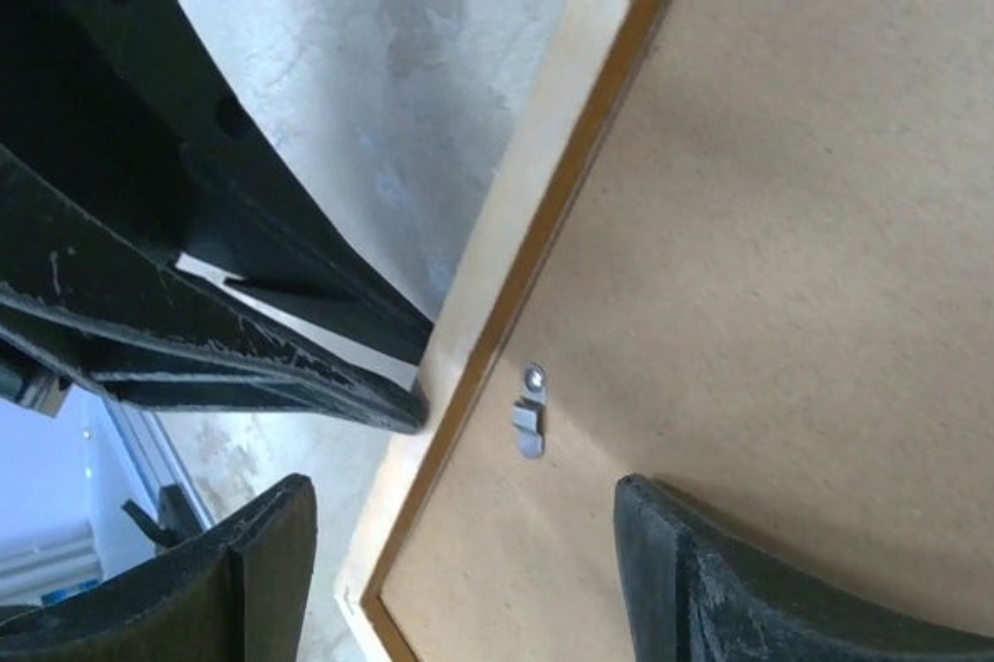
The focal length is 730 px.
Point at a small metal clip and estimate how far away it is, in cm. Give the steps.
Location: (530, 403)
Edges: (529, 364), (529, 458)
Apparent size = 458 - 364 = 94 px
Real size ≈ 2.3 cm
Distance from the camera = focal length · real size / apparent size = 730 · 2.3 / 94 = 17.9 cm
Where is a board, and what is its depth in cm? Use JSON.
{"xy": [842, 325], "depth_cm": 11.5}
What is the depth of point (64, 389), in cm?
18.0
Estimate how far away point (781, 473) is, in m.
0.128
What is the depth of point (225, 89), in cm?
14.1
